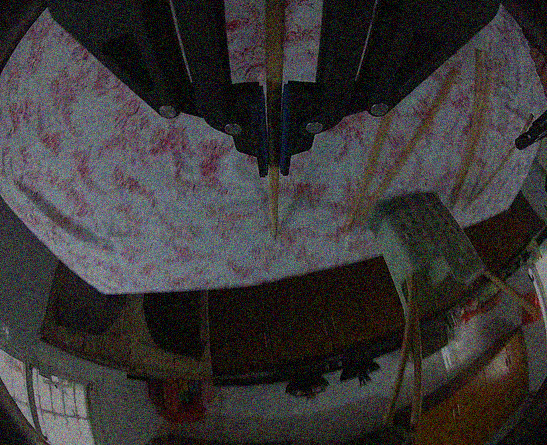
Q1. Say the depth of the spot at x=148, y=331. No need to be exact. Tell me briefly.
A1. Approximately 61 centimetres.

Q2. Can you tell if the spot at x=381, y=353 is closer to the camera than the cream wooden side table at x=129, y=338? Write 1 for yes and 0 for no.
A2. 0

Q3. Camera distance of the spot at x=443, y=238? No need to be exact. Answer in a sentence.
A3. I'd say 20 centimetres.

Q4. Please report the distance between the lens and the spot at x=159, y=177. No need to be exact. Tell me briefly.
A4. Estimated at 19 centimetres.

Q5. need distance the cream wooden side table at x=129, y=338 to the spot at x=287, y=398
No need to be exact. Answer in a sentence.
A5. It comes to 146 centimetres.

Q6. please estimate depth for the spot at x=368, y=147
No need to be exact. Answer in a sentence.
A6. The spot at x=368, y=147 sits about 19 centimetres away.

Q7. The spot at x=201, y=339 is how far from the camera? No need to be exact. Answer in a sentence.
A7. It's about 113 centimetres away.

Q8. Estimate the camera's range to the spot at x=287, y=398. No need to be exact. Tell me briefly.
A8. 129 centimetres.

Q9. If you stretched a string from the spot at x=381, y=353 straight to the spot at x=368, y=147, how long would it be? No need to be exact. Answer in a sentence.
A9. It comes to 189 centimetres.

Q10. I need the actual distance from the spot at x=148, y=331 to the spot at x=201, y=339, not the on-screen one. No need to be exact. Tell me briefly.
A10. ~61 centimetres

